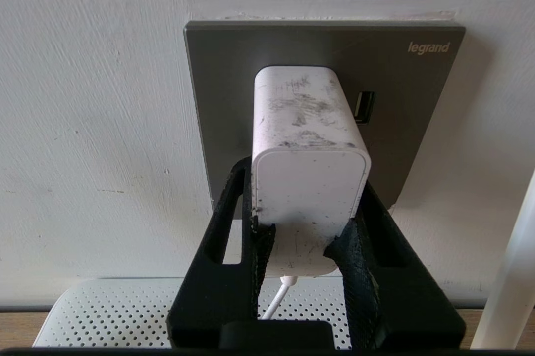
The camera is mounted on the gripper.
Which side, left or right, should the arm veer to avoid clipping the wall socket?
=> Left
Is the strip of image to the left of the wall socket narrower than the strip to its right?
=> No
